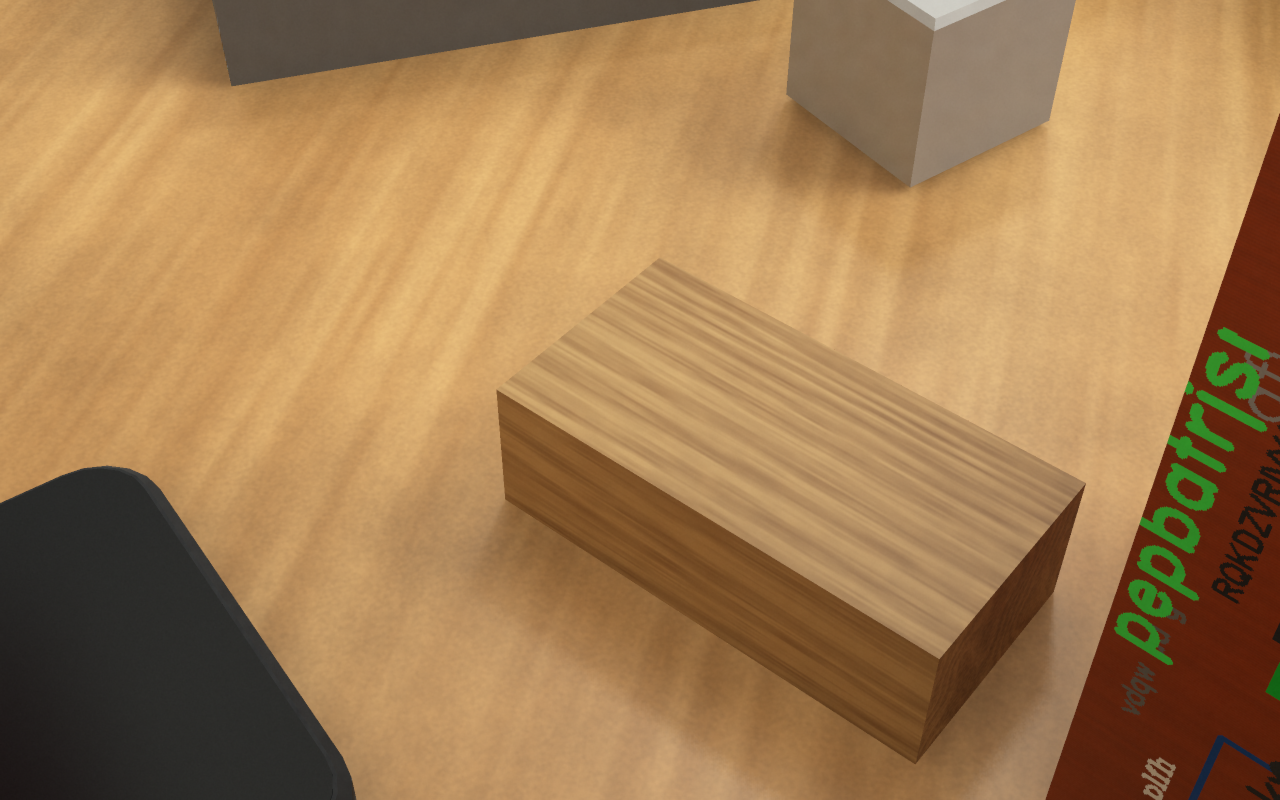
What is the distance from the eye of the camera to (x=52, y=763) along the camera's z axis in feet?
0.620

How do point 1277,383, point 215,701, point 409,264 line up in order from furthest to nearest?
1. point 409,264
2. point 215,701
3. point 1277,383

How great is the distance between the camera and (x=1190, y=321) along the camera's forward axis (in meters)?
0.255

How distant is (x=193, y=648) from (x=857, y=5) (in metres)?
0.146

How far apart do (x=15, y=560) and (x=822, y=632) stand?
102 mm

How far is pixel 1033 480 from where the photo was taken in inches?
7.97

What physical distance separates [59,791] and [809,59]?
0.560 feet

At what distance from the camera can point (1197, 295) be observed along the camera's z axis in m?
0.259

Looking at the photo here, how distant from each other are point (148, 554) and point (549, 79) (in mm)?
127

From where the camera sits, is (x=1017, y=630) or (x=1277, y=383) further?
(x=1017, y=630)

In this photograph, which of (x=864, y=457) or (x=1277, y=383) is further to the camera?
(x=864, y=457)

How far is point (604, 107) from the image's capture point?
11.55 inches

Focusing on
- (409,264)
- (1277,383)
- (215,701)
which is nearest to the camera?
(1277,383)

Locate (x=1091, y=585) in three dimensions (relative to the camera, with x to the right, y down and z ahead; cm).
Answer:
(6.0, 2.5, 21.8)

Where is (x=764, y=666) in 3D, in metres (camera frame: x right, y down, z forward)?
(0.016, 0.034, 0.209)

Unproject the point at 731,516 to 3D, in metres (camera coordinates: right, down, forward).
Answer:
(0.011, 0.014, 0.198)

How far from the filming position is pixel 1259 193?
4.85 inches

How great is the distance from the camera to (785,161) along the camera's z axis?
0.283 metres

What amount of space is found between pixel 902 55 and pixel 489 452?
0.306ft

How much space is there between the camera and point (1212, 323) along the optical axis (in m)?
0.133

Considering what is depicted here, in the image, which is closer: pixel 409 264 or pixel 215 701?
pixel 215 701

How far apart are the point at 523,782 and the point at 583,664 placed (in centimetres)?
1.8

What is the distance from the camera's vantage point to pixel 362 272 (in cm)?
26.2
